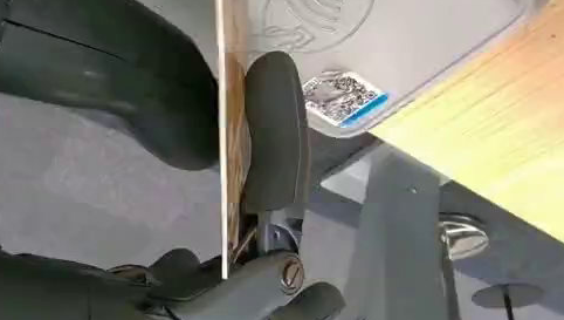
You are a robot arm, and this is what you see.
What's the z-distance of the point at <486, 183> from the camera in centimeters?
27 cm
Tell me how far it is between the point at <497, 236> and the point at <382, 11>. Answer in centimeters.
197 cm
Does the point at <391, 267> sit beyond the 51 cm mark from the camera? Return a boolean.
true
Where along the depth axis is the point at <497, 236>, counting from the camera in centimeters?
193 cm
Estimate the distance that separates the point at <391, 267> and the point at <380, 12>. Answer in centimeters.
120 cm
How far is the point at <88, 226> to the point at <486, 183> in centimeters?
203 cm
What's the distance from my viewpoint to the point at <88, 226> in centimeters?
206 cm
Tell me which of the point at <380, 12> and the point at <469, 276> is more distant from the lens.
the point at <469, 276>
